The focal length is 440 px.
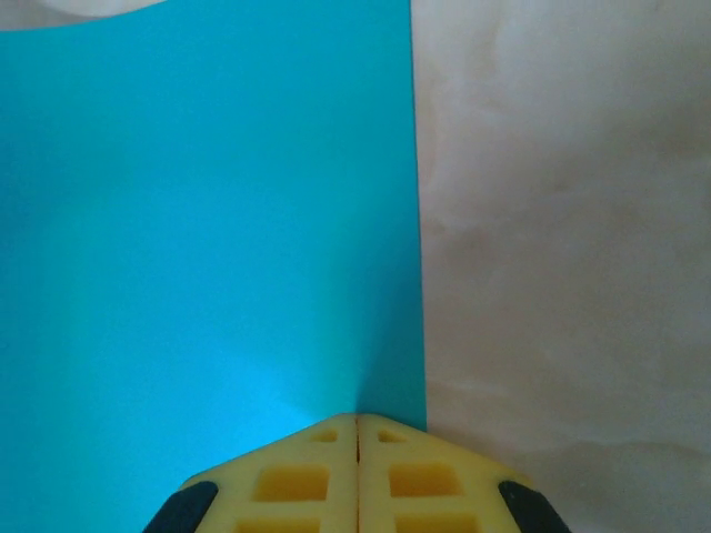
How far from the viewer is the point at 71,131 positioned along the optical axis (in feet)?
0.334

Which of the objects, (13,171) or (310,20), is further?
(13,171)

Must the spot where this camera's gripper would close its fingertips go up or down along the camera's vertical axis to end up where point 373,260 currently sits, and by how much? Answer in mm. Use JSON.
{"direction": "up", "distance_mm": 37}

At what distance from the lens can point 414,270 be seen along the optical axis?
74 mm

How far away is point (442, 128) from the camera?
6.4cm

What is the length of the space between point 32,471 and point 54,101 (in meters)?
0.114

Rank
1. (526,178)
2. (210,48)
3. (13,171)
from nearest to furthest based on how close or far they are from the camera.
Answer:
(526,178) → (210,48) → (13,171)

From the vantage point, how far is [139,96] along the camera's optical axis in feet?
0.302

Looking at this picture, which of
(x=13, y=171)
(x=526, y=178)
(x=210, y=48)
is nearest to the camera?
(x=526, y=178)

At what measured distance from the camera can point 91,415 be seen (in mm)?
122

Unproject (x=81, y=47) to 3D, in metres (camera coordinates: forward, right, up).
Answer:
(0.095, -0.061, 0.050)

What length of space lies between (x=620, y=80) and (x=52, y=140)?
0.118 metres

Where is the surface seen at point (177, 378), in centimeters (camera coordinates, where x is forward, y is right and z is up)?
(10.7, -4.4, -2.6)

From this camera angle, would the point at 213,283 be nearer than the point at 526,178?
No

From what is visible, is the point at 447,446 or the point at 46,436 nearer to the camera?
the point at 447,446

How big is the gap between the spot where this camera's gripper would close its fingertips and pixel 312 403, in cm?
1.2

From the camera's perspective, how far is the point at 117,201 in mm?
102

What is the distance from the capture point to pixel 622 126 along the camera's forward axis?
5.3 cm

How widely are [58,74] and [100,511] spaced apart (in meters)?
0.122

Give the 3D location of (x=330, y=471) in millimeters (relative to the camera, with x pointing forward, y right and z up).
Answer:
(68, -4, -31)

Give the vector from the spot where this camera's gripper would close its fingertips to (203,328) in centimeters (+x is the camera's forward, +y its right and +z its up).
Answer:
(0.7, -3.6, 2.2)

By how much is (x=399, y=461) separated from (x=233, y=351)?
0.046 metres

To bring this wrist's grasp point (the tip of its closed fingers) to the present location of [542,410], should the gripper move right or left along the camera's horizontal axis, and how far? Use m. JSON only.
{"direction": "right", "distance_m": 0.030}

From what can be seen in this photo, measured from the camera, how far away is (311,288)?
86 mm

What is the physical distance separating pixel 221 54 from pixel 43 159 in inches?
2.38

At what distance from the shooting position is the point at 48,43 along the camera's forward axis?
0.325ft
